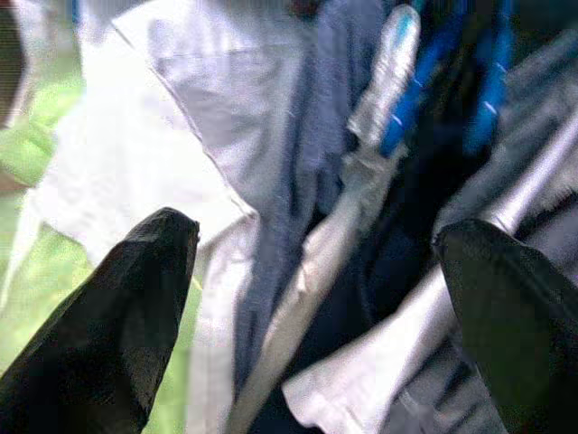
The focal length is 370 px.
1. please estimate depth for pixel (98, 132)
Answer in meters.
0.243 m
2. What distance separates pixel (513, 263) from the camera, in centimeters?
7.2 cm
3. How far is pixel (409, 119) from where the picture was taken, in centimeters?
20.3 cm
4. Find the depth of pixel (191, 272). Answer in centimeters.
10.0 cm
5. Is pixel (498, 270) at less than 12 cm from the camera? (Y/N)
Y
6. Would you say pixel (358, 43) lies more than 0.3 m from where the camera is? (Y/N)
N
